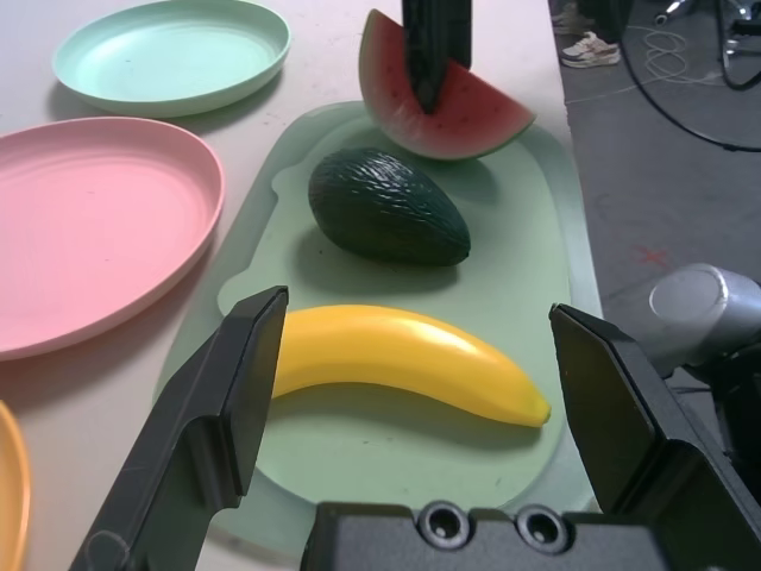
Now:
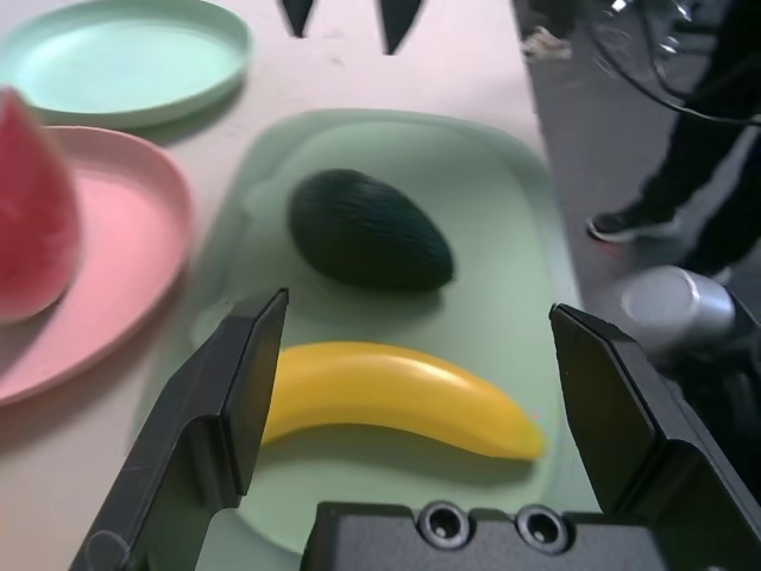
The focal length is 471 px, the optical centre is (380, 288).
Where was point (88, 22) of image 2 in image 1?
[142, 23]
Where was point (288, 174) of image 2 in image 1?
[316, 159]
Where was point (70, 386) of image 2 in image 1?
[108, 342]
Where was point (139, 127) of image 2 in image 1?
[181, 116]
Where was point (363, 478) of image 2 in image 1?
[370, 437]
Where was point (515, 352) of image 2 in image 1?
[527, 328]
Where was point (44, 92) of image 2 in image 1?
[100, 86]
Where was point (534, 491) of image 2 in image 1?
[538, 459]
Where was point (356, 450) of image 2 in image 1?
[365, 410]
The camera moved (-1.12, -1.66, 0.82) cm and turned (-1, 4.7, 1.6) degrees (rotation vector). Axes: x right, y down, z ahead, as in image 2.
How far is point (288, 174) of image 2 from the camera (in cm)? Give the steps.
Same point in image 1: (316, 159)
Lens distortion: small
With the camera's turn undone = (316, 159) rotated by (1, -4.7, -1.6) degrees = (272, 151)
Shift in y = 151 - 174 = -23 px
Pixels from centre = 151 - 288 = -137 px
Depth = (focal length * move down - pixels from centre * move ahead) / shift = (471 * (-1.66) - (-137) * 0.82) / (-23) = (-781.86 - (-112.34)) / (-23) = -669.52 / (-23) = 29.1 cm
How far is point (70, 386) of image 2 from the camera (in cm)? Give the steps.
Same point in image 1: (108, 342)
Lens distortion: small
With the camera's turn undone = (108, 342) rotated by (1, -4.7, -1.6) degrees = (56, 345)
Shift in y = 345 - 386 = -41 px
Pixels from centre = 345 - 288 = 57 px
Depth = (focal length * move down - pixels from centre * move ahead) / shift = (471 * (-1.66) - 57 * 0.82) / (-41) = (-781.86 - 46.74) / (-41) = -828.6 / (-41) = 20.2 cm
